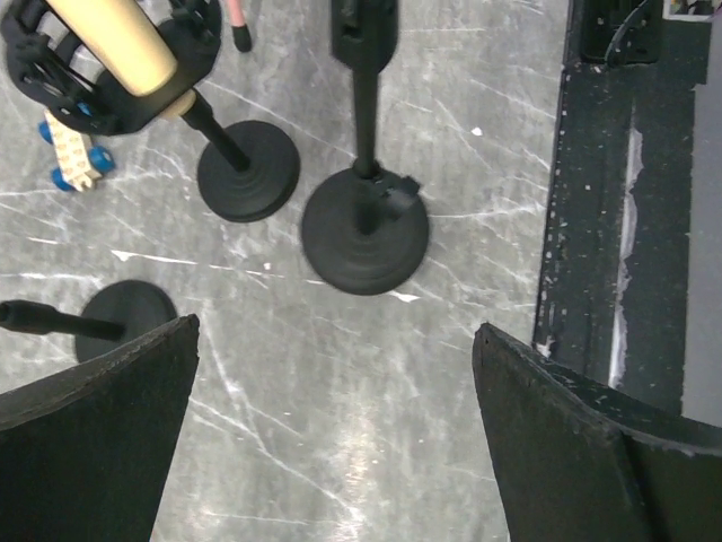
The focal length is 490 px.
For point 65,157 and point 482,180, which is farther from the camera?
point 65,157

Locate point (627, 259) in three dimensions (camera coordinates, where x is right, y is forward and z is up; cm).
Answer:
(23.3, 42.6, 1.0)

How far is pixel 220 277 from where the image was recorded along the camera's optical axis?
1.602 ft

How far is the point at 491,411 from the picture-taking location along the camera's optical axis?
0.128 m

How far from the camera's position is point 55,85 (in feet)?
0.702

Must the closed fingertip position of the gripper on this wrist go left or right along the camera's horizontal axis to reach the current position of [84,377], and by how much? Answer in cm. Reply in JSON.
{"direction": "left", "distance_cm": 4.6}

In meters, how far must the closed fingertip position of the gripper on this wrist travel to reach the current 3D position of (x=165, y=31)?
0.203

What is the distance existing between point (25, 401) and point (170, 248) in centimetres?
44.7

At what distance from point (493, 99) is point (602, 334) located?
24.6 centimetres

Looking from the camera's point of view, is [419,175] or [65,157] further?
[65,157]

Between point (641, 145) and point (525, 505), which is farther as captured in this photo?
point (641, 145)

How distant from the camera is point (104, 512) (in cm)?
9.3

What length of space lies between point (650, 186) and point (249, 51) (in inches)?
17.13

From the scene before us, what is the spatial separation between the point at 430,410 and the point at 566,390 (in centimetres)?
35.0

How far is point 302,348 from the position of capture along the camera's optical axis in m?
0.458

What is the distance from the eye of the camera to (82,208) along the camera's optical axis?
1.751 ft

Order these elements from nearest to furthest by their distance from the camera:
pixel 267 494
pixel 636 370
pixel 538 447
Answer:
pixel 538 447, pixel 636 370, pixel 267 494

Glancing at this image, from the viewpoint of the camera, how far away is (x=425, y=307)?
44.8 cm

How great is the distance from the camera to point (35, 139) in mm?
567

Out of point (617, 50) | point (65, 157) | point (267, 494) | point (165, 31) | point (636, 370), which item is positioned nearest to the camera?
point (165, 31)

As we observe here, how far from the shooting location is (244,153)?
18.98 inches

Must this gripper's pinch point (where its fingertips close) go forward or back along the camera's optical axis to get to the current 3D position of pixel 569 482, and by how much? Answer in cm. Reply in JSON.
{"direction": "back", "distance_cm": 6.7}

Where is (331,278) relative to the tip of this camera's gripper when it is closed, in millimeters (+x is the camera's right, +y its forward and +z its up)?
(-20, 306, 11)

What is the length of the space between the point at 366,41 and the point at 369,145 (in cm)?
8.5

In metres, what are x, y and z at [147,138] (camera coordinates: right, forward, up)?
(-0.240, 0.542, 0.149)

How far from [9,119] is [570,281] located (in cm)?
65.9

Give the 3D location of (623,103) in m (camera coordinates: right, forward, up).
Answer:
(0.247, 0.460, 0.158)
